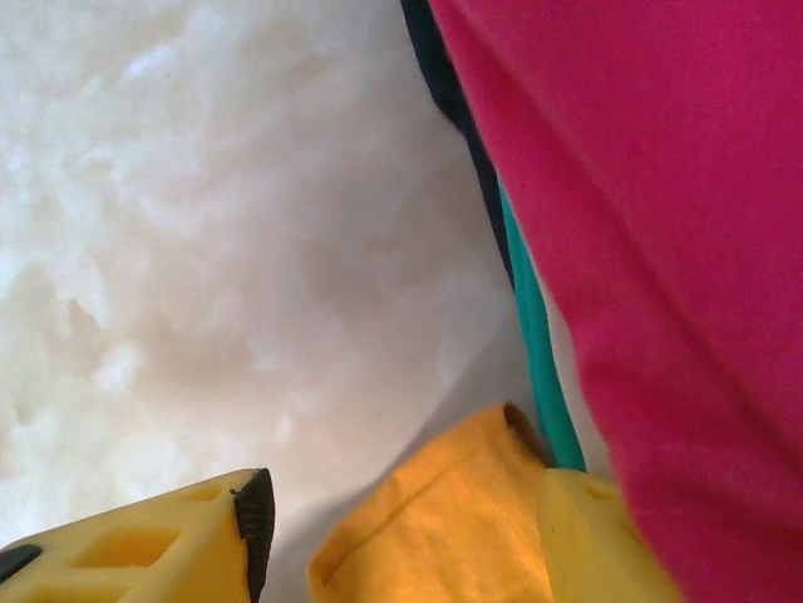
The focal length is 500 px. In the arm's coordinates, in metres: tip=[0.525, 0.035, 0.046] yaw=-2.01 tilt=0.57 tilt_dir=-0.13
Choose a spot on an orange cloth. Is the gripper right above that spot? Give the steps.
Orange cloth: at (447, 533)
Spot straight below the gripper: (429, 455)
Offset right in the image ≈ 0.004 m
Offset up in the image ≈ -0.020 m
Image right, in the arm's axes = (cos(yaw), sin(yaw)) = (cos(-2.01), sin(-2.01)) = (-0.425, -0.905)
Image up, in the arm's axes = (-sin(yaw), cos(yaw)) = (0.905, -0.425)
Move = offset right · image right + offset up · image up = 0.004 · (-0.425, -0.905) + (-0.020) · (0.905, -0.425) = (-0.020, 0.005) m
New position = tip + move = (0.525, 0.035) + (-0.020, 0.005) = (0.505, 0.040) m
Distance to move = √((-0.020)² + 0.005²) = 0.021 m
Lined up (within 0.02 m)? 0.021 ≥ 0.02, so no
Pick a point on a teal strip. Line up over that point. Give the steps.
Teal strip: at (553, 415)
Spot straight below the gripper: (429, 455)
Offset right in the image ≈ 0.029 m
Offset up in the image ≈ 0.013 m
Image right, in the arm's axes = (cos(yaw), sin(yaw)) = (cos(-2.01), sin(-2.01)) = (-0.425, -0.905)
Image up, in the arm's axes = (-sin(yaw), cos(yaw)) = (0.905, -0.425)
Move = offset right · image right + offset up · image up = 0.029 · (-0.425, -0.905) + 0.013 · (0.905, -0.425) = (-0.001, -0.032) m
New position = tip + move = (0.525, 0.035) + (-0.001, -0.032) = (0.524, 0.003) m
Distance to move = √((-0.001)² + (-0.032)²) = 0.032 m
Lined up to begin with (within 0.02 m)? 0.032 ≥ 0.02, so no
